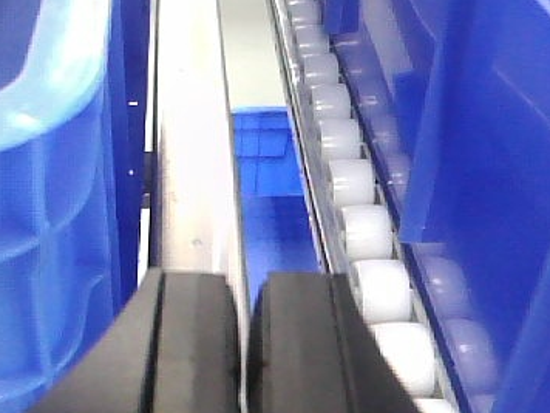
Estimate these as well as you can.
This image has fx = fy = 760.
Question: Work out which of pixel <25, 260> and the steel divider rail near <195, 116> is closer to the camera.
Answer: pixel <25, 260>

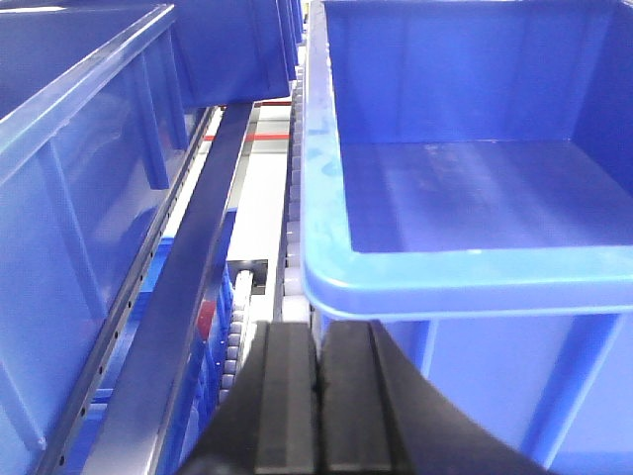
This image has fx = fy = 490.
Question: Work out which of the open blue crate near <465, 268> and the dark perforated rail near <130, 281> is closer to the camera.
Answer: the open blue crate

